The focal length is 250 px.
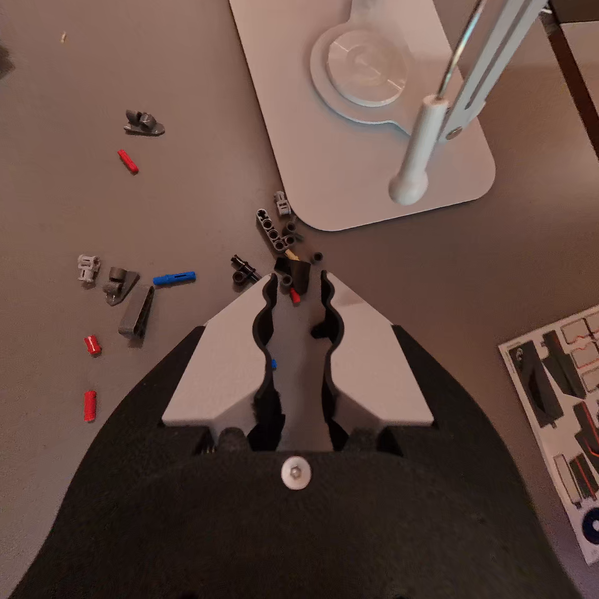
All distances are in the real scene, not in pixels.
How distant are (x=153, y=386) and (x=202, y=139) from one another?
0.567 ft

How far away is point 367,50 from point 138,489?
274 mm

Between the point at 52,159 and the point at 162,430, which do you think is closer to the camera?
the point at 162,430

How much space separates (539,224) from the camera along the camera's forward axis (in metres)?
0.200

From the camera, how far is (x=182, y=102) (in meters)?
0.176

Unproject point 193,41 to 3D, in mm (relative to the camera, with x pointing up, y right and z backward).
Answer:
(188, -77, -183)

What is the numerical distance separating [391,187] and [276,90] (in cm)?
16.9

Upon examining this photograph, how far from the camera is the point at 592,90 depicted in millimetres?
227

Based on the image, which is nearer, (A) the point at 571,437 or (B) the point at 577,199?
(A) the point at 571,437

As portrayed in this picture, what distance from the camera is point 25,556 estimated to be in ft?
0.426

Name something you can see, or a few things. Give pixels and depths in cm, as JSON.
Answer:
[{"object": "small red pin", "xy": [294, 295], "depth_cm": 16.3}, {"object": "sticker sheet", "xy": [564, 405], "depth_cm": 18.0}, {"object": "blue pin", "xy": [174, 278], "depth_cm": 15.4}]

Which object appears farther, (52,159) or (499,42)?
(52,159)

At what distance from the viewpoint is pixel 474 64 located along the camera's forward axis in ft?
0.393

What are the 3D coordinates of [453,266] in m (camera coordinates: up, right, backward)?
(0.025, 0.114, -0.185)

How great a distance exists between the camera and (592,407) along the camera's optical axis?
0.600 ft

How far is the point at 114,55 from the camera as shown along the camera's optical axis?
174mm

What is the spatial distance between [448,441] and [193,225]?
0.171 m

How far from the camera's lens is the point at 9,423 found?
13.7cm
